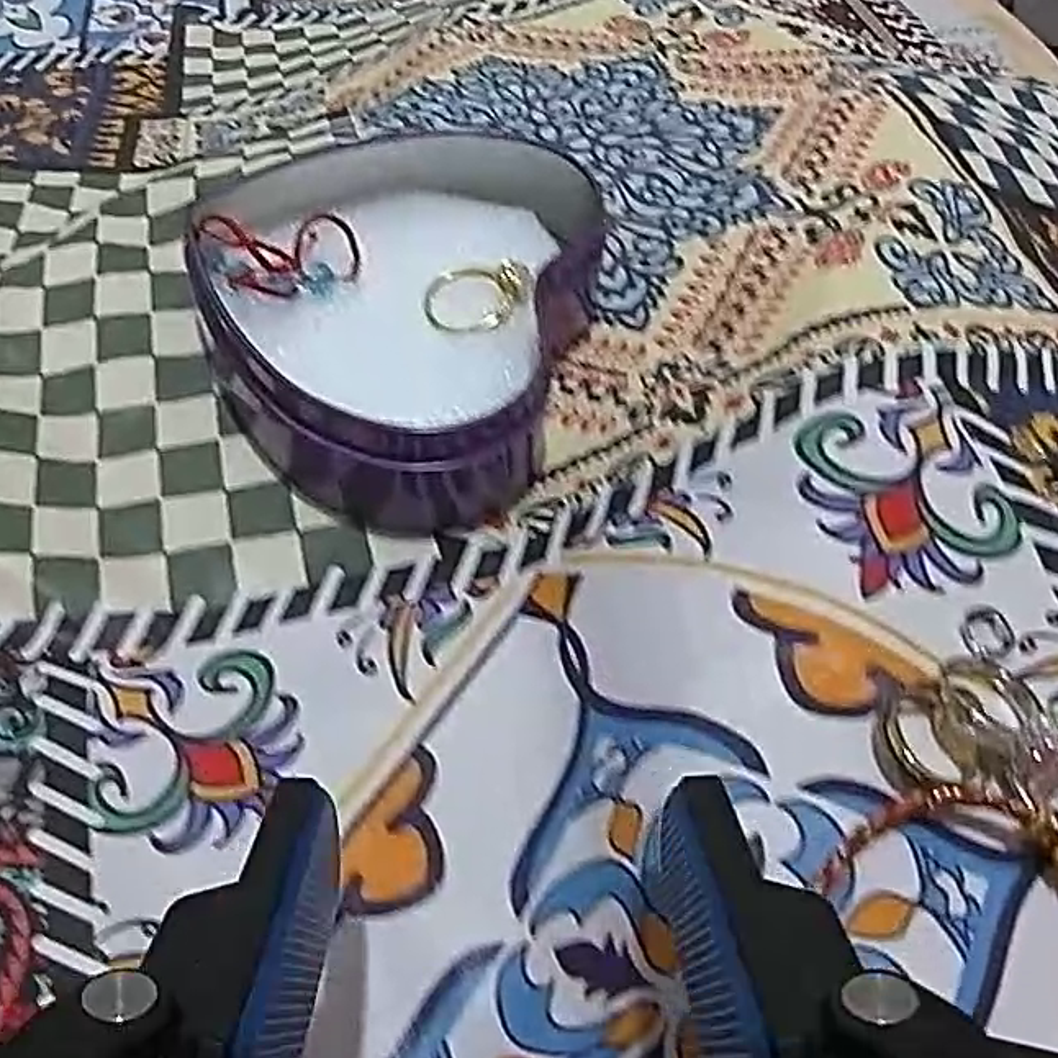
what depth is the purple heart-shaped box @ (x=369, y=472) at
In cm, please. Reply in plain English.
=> Maybe 20.6 cm.
